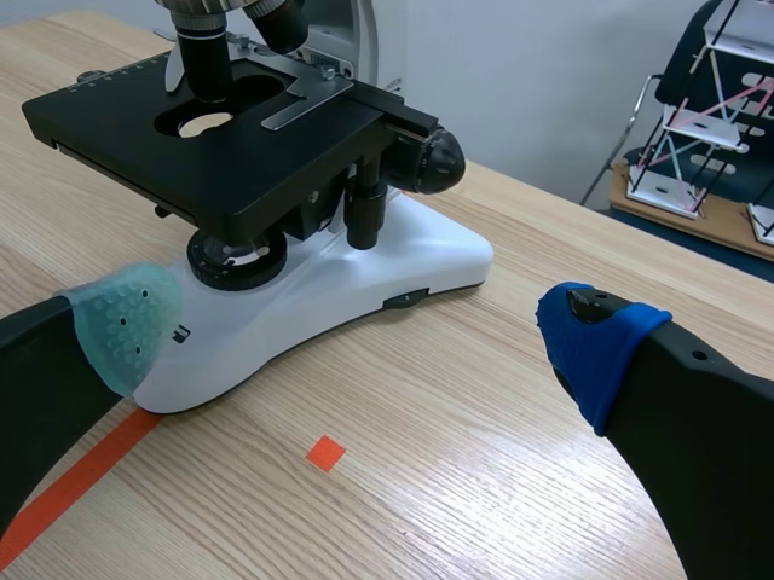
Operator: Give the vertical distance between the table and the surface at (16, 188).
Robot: Its height is 0.0 centimeters.
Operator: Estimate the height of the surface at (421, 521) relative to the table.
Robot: Its height is 0.0 centimeters.
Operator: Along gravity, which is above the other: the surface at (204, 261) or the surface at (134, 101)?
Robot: It's the surface at (134, 101).
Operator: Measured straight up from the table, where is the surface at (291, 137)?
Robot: It's 19.0 centimeters up.
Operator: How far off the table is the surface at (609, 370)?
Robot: Its height is 23.9 centimeters.
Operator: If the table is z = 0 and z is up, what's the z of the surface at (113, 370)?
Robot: It's 22.5 centimeters up.
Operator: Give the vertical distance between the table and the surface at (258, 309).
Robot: It's 6.8 centimeters up.
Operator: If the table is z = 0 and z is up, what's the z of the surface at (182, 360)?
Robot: It's 5.0 centimeters up.
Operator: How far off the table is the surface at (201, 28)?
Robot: It's 23.0 centimeters up.
